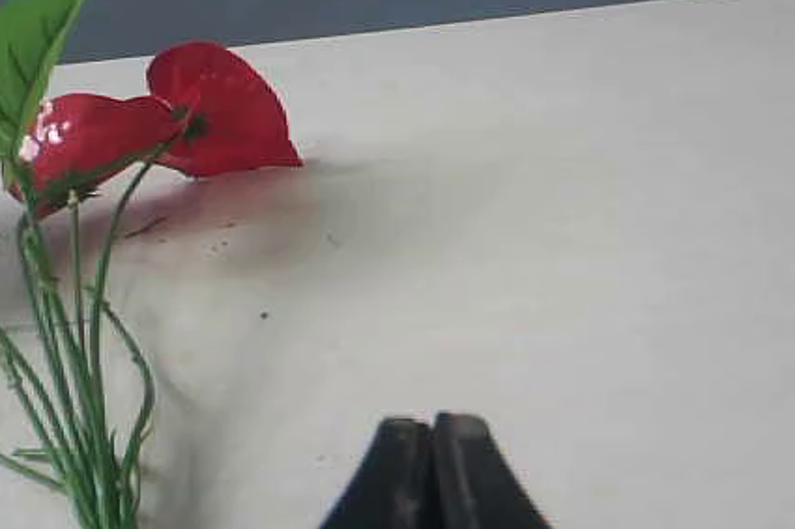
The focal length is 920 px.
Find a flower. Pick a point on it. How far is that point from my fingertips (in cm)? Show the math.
Where the fingertips would meet: pixel (432, 482), depth ≈ 12.0 cm
Flower: pixel (238, 133), depth ≈ 52.8 cm
Forward = object depth - fingertip depth = 52.8 - 12.0 = 40.8 cm
Right of the fingertips ≈ -11.3 cm
Down from the fingertips ≈ -9.1 cm
Distance = sqrt(forward^2 + right^2 + down^2) = sqrt(40.8^2 + (-11.3)^2 + (-9.1)^2) = 43.3 cm
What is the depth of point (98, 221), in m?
0.530
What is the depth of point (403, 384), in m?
0.400
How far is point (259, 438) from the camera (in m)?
0.382
